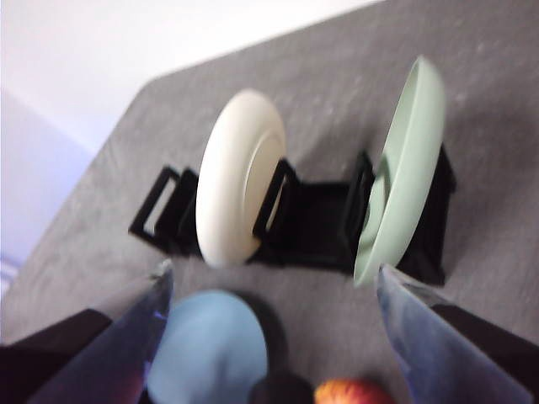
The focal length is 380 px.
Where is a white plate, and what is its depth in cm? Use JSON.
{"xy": [236, 181], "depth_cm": 34.6}
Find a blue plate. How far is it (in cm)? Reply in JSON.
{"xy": [211, 358], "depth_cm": 43.2}
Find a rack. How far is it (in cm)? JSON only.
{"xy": [312, 224], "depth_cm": 46.7}
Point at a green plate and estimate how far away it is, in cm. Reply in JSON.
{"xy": [405, 169], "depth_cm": 23.6}
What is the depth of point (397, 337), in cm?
11.5
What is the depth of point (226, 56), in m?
0.887
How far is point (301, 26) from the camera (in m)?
0.771
